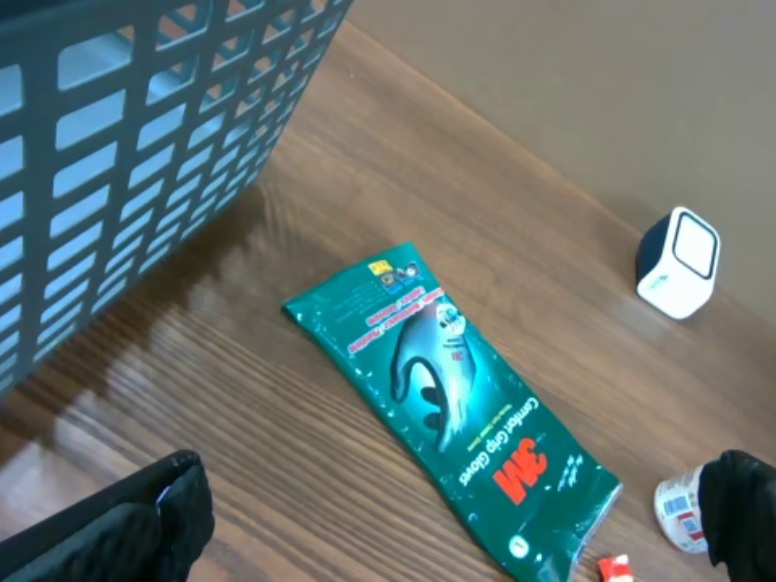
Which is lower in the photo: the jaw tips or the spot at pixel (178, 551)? The spot at pixel (178, 551).
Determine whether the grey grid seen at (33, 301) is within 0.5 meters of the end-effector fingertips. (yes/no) Yes.
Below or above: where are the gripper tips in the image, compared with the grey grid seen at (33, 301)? Below.
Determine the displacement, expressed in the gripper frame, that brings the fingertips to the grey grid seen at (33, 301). Left: 0.191 meters / down: 0.033 meters / forward: 0.134 meters.
